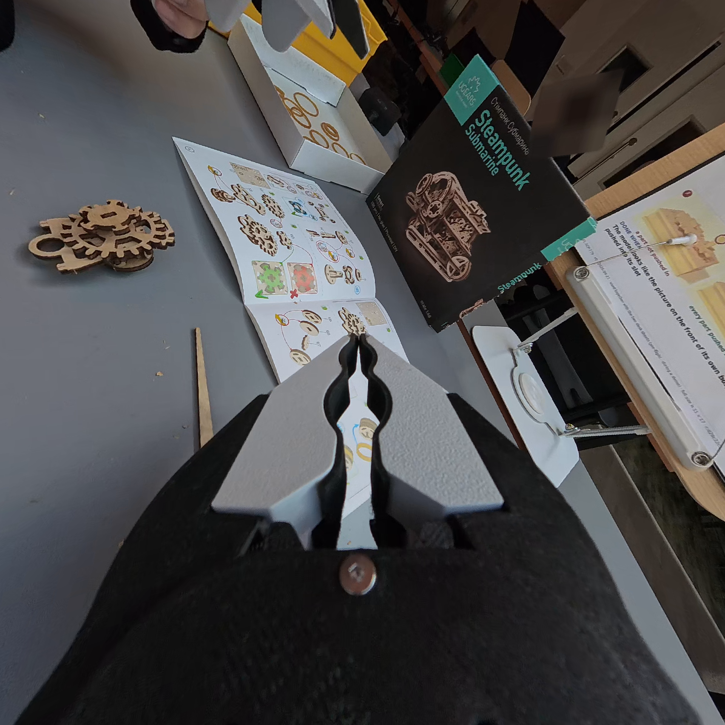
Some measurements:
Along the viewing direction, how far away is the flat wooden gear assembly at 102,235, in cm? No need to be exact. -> 15 centimetres
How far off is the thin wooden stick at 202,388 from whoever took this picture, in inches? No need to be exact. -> 7 inches
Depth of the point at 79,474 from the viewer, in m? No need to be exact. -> 0.12 metres
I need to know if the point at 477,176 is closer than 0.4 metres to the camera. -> Yes
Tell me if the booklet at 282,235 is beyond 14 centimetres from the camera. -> Yes
